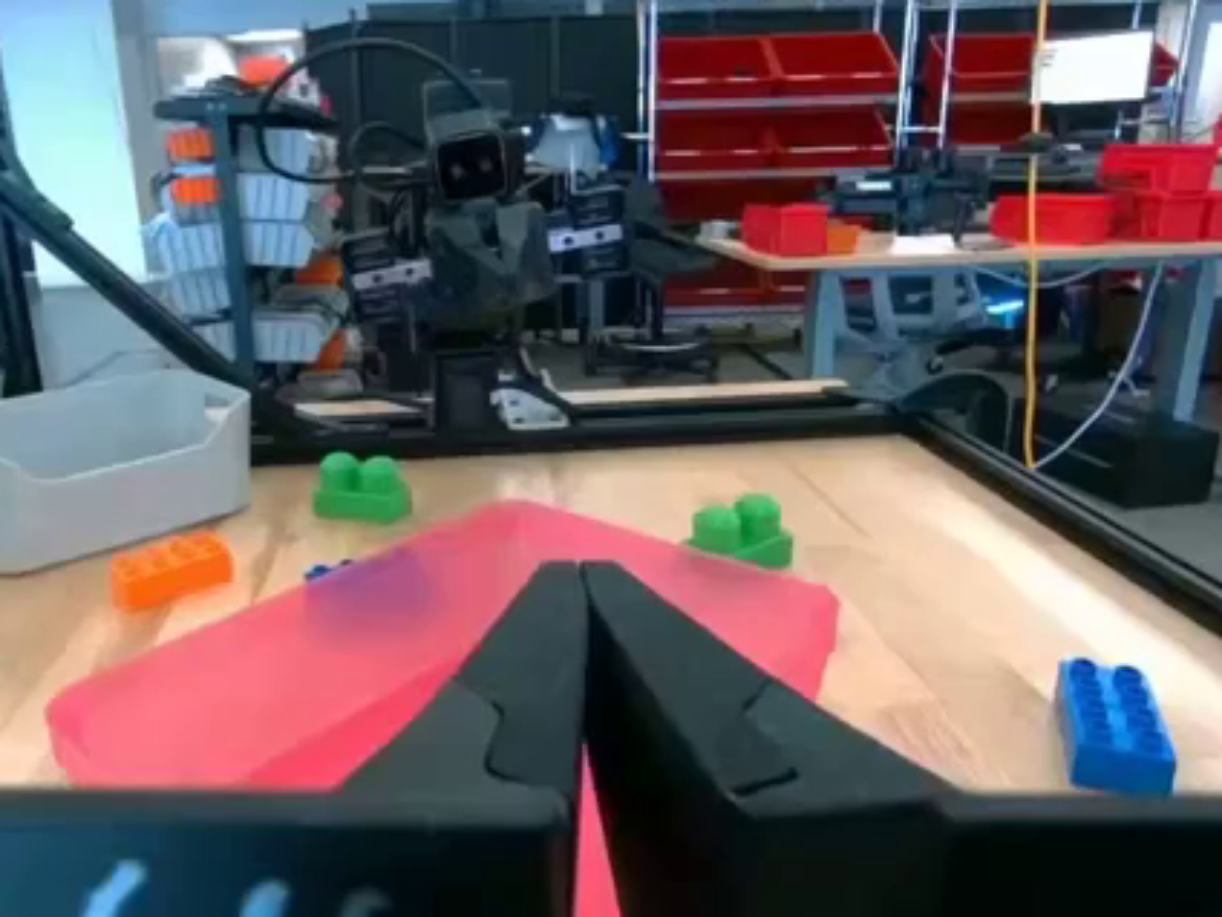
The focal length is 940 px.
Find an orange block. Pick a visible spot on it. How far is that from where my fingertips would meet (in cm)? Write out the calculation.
Where the fingertips would meet: at (576, 598), depth ≈ 10.9 cm
Orange block: at (171, 566), depth ≈ 53.3 cm
Forward = object depth - fingertip depth = 53.3 - 10.9 = 42.4 cm
Right of the fingertips ≈ -19.1 cm
Down from the fingertips ≈ 5.4 cm
Straight-line distance = √(forward² + right² + down²) = √(42.4² + (-19.1)² + 5.4²) = 46.8 cm
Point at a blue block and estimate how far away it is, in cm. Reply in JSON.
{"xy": [1119, 748], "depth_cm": 34.7}
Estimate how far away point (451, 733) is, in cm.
6.5
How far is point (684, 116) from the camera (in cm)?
421.0
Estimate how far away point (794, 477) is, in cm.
68.3
